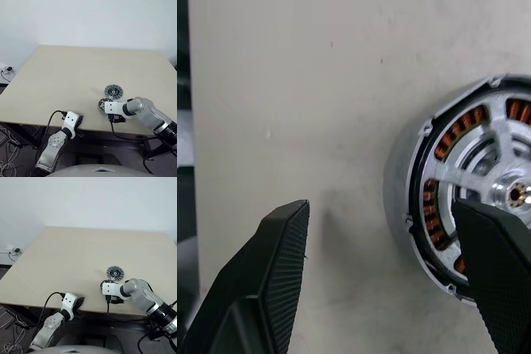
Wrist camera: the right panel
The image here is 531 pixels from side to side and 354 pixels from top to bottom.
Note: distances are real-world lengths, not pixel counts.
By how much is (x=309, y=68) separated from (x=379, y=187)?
5.9 cm

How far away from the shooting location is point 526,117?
117 millimetres

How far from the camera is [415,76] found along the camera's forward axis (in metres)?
0.131

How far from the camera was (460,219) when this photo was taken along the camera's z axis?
0.306 ft

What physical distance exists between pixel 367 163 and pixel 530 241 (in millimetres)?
72

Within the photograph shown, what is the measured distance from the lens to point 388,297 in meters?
0.131

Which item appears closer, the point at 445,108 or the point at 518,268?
the point at 518,268

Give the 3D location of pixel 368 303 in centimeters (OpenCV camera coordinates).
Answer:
(0.7, 5.7, 12.9)

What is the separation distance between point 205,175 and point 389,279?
0.298 ft

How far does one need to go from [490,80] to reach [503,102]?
1.0cm

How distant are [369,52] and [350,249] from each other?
0.286 feet

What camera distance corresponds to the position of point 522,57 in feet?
0.469

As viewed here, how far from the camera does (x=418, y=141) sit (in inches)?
4.39

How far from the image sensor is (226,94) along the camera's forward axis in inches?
4.55

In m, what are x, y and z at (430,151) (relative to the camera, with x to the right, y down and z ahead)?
(0.029, -0.010, 0.111)

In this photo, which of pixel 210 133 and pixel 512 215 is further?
pixel 210 133

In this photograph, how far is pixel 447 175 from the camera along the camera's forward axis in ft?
0.371

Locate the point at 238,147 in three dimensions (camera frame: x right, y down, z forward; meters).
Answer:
(-0.047, -0.012, 0.117)

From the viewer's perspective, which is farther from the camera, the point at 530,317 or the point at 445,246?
the point at 445,246

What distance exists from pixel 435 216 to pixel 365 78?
0.066 m

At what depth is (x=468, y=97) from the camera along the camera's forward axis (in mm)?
114
